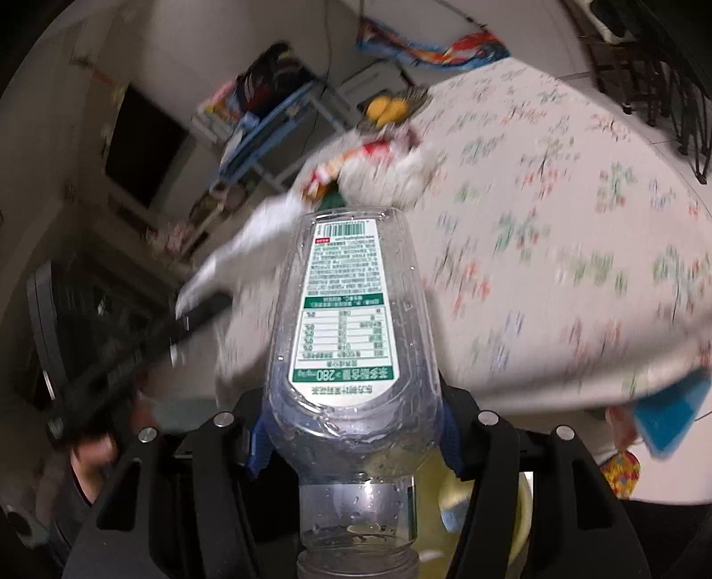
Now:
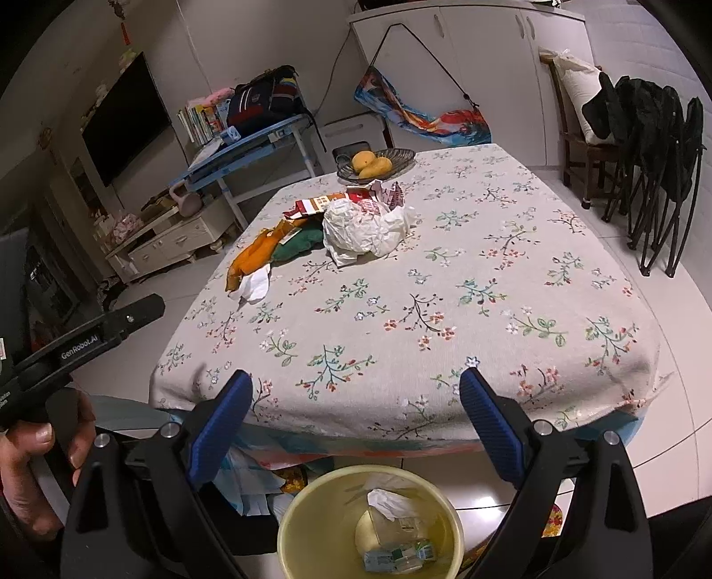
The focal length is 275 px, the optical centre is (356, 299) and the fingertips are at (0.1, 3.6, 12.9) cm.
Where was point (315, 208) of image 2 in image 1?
[329, 173]
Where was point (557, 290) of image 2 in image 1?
[610, 215]
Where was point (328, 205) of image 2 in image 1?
[341, 167]
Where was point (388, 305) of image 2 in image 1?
[419, 263]
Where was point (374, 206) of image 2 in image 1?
[388, 156]
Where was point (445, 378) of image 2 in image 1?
[484, 345]
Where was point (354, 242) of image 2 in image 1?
[373, 199]
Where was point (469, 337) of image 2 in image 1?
[509, 290]
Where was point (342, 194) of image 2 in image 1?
[356, 150]
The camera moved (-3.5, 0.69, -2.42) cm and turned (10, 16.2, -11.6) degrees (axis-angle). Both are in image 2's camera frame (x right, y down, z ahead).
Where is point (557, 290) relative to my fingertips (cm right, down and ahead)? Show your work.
In image 1: (610, 215)
Lens distortion: too large to triangulate
Depth: about 16.7 cm
Right of the camera: about 15.3 cm
Down from the camera: about -0.7 cm
Offset = (right, down, depth) - fingertips = (15.3, -0.7, 16.7) - (0.1, 3.6, 12.9) = (15.2, -4.3, 3.8) cm
Between the fingers? no
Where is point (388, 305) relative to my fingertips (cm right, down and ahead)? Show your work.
In image 1: (419, 263)
Lens distortion: small
Corrected for the turn = (419, 263) rotated by (-10, -16.2, 11.6) degrees = (341, 317)
Disparity in x = 341 - 388 = -47 px
Pixels from centre = 341 - 356 = -15 px
Depth = (focal length * move right - pixels from centre * move ahead) / disparity = (275 * (-3.5) - (-15) * (-2.42)) / (-47) = (-962.5 - 36.3) / (-47) = -998.8 / (-47) = 21.3 cm
Right of the camera = (x - centre x) * depth / focal length = (388 - 356) * 21.3 / 275 = 2.5 cm
Down from the camera = (y - centre y) * depth / focal length = (305 - 299) * 21.3 / 275 = 0.5 cm
Offset = (right, down, depth) - fingertips = (2.5, 0.5, 21.3) - (0.1, 3.6, 12.9) = (2.4, -3.1, 8.4) cm
Between the fingers? no
